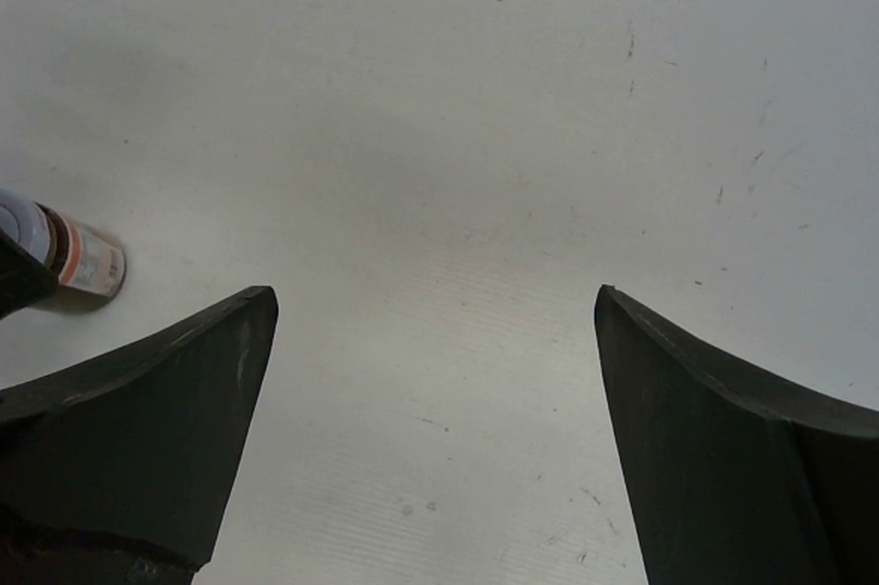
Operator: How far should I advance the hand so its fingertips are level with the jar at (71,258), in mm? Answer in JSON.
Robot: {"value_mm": 123}
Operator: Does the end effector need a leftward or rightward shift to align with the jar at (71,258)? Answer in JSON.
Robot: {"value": "left"}
